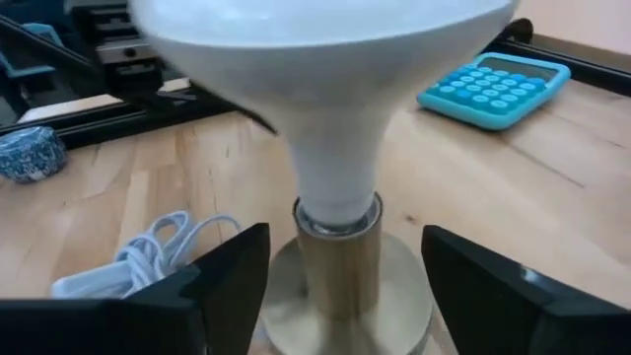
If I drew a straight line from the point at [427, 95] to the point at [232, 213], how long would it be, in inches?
about 9.6 in
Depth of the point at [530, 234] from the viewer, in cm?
about 21.3 cm
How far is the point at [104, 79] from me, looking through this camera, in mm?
about 192 mm
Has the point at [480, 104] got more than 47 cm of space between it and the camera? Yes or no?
no
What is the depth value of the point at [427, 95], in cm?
about 35.4 cm
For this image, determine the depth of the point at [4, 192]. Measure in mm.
about 315 mm
